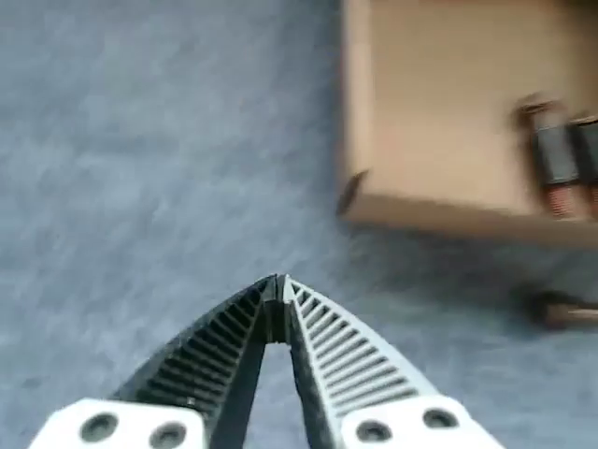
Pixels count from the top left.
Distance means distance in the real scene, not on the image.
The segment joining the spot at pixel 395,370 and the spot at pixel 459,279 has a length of 5.6 inches.
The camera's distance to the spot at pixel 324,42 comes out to 9.5 inches.
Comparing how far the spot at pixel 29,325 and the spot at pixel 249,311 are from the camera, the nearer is the spot at pixel 249,311.
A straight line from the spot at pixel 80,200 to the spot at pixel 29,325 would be 2.5 inches long.
